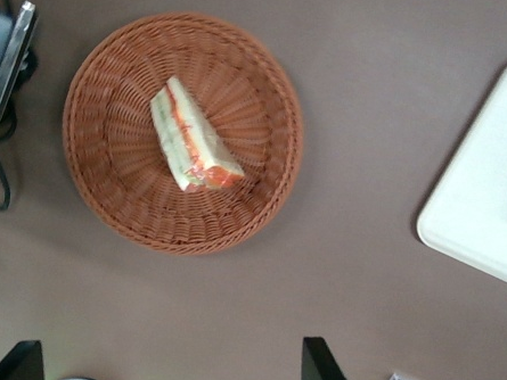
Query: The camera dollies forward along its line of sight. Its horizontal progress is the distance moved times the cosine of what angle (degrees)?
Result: approximately 76°
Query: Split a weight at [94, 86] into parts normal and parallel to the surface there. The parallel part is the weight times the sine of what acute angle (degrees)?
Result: approximately 57°
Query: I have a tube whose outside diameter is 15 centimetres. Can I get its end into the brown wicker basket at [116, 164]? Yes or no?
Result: yes
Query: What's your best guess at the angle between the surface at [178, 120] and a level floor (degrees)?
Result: approximately 45°
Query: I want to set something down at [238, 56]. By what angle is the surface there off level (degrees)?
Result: approximately 57°
